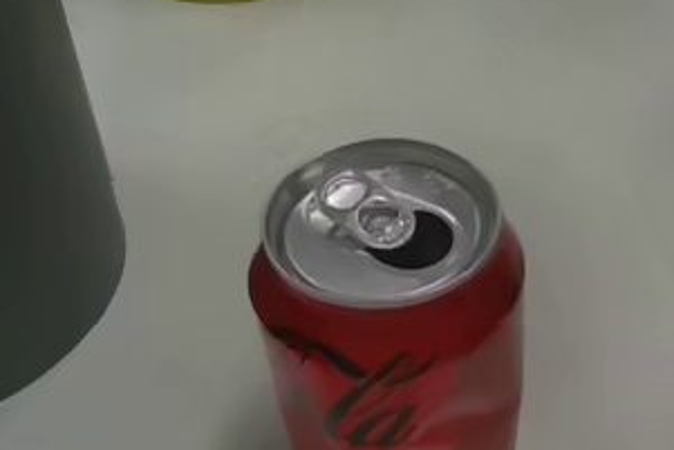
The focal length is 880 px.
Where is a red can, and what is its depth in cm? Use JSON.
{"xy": [390, 316], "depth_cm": 19.0}
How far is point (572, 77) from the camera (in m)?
0.447
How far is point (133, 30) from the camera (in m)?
0.494
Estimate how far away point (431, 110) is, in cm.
43.4
